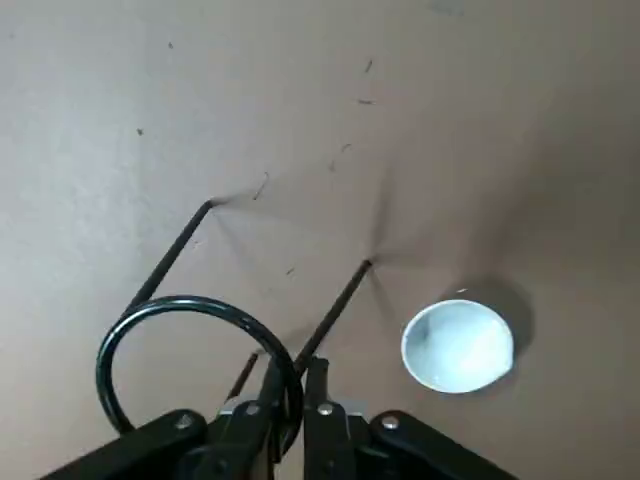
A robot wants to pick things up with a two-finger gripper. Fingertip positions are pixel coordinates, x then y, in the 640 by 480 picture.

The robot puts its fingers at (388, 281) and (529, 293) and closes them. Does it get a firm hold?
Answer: No

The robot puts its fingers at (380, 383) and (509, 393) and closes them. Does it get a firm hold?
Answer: No

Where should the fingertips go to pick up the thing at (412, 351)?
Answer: [[388, 350], [520, 316]]

